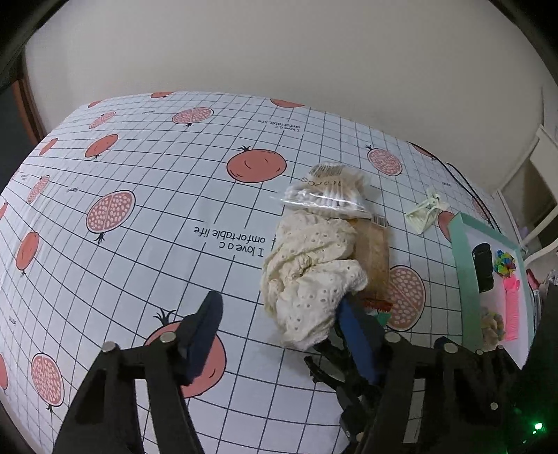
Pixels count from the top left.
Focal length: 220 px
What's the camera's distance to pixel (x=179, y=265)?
169 millimeters
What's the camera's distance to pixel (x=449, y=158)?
390 millimeters
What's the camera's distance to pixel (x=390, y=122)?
378 millimeters
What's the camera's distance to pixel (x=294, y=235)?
153 millimeters
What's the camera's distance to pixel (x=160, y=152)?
242 millimeters
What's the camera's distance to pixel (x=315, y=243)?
141 millimeters
